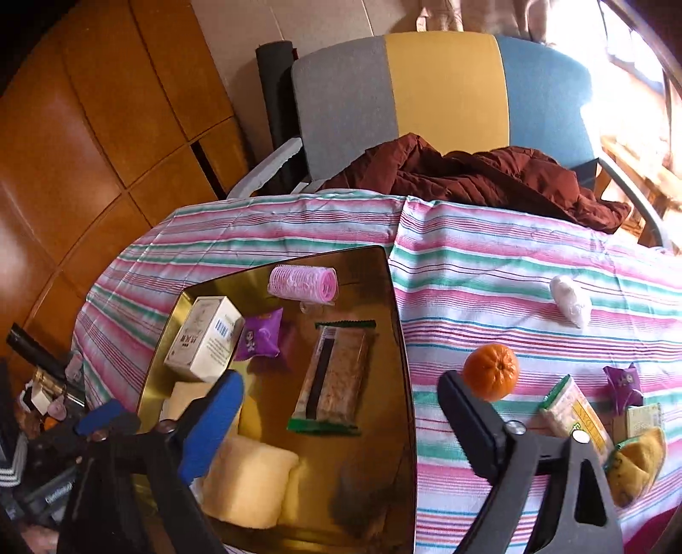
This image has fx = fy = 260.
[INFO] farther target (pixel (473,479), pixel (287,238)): Pixel (287,238)
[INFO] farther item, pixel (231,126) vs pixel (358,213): Pixel (231,126)
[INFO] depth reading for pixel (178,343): 25.1 cm
